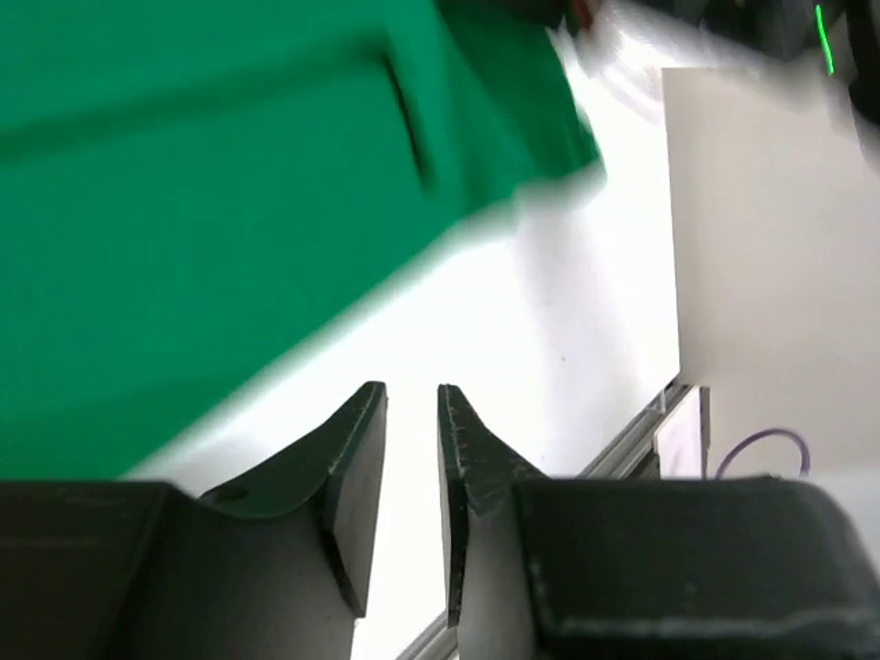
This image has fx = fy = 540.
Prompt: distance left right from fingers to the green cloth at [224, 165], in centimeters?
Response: 7.4 centimeters to the left.

